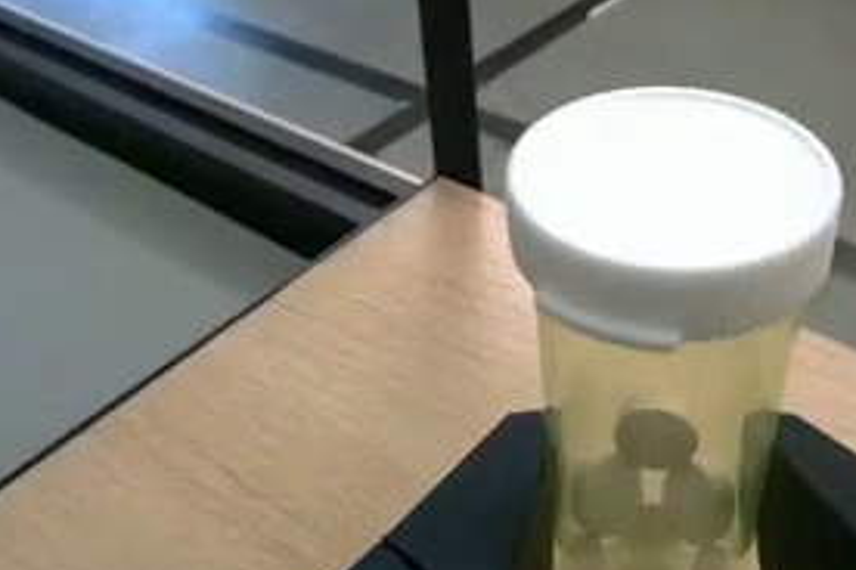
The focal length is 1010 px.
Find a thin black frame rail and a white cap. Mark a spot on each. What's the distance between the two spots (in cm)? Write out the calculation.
Thin black frame rail: pixel (271, 178), depth ≈ 23.3 cm
White cap: pixel (671, 184), depth ≈ 7.9 cm
Offset in the image plane ≈ 8.1 cm
Depth offset = 23.3 - 7.9 = 15.4 cm
Total distance = sqrt(offset in the image plane^2 + depth offset^2) = sqrt(8.1^2 + 15.4^2) = 17.4 cm
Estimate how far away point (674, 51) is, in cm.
201.2
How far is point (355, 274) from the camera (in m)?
0.156
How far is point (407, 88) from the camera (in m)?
1.905
